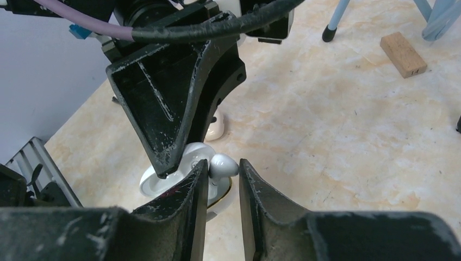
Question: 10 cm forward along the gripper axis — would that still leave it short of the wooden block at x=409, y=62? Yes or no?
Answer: Yes.

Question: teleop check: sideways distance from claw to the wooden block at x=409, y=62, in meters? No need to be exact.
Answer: Right 0.25 m.

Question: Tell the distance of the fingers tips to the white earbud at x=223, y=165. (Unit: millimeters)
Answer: Approximately 8 mm.

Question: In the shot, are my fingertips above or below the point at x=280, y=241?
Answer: Above.

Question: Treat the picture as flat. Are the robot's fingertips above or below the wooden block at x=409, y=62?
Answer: Below.

